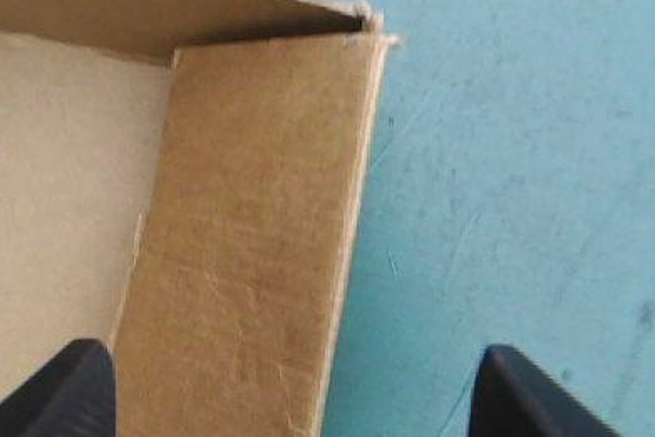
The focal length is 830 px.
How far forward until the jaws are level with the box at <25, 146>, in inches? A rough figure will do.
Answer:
8 in
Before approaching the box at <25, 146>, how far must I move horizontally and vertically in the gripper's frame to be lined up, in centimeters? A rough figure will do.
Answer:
left 10 cm and down 3 cm
